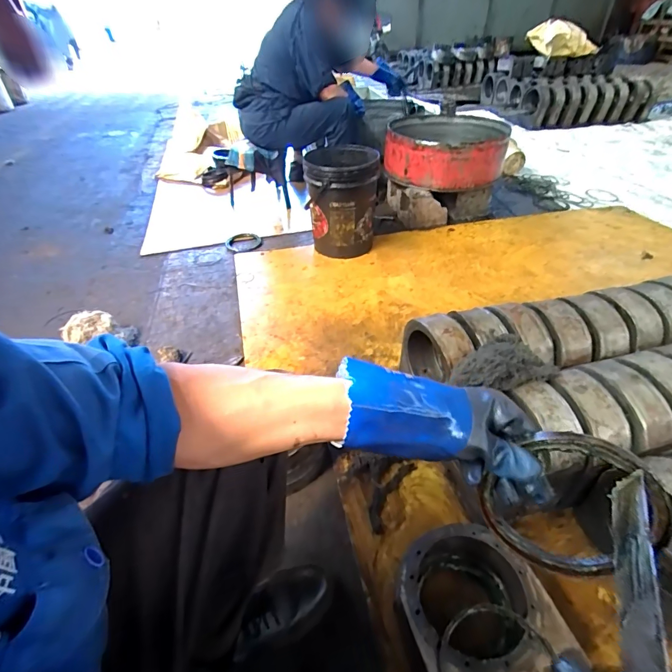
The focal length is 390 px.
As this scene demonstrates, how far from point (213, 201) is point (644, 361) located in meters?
2.471

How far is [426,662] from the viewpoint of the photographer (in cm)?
56.3

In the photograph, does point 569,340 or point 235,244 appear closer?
point 569,340

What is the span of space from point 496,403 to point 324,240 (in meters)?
1.443

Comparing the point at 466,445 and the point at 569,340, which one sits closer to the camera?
the point at 466,445

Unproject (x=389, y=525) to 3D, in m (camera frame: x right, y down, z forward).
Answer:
(0.112, 0.401, 0.817)

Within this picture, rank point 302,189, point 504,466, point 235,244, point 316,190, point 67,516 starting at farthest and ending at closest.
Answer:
point 302,189, point 235,244, point 316,190, point 504,466, point 67,516

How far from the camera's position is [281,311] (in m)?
1.454

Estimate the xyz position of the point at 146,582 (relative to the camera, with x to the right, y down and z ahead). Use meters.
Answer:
(-0.191, 0.249, 0.390)

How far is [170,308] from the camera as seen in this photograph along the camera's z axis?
1503 mm

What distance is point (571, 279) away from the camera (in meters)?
1.567

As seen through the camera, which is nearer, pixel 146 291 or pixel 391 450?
pixel 391 450

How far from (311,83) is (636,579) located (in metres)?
2.091

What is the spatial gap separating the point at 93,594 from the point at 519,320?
962 mm

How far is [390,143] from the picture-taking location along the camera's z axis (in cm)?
189.2

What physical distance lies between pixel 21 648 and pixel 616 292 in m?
1.283

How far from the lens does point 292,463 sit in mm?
812

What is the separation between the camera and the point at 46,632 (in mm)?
229

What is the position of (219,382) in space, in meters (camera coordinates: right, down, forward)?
(-0.109, 0.044, 0.362)

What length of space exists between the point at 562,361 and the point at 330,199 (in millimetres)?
1029

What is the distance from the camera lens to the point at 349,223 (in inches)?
63.64

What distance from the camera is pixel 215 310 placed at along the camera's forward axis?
57.81 inches

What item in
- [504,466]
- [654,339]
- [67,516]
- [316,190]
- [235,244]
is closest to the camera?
[67,516]
